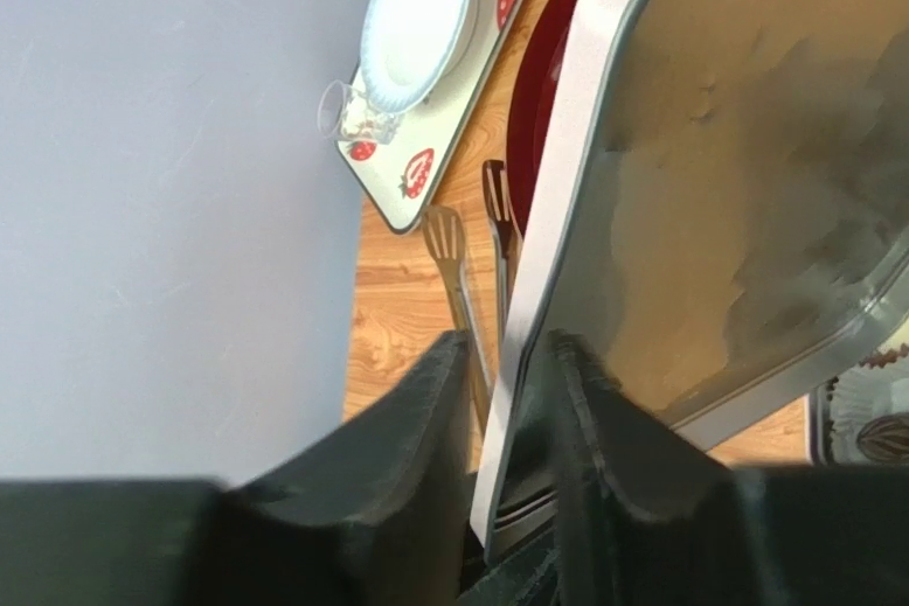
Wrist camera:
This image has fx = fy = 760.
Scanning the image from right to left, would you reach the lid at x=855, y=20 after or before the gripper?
Before
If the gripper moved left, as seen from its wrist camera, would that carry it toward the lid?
No
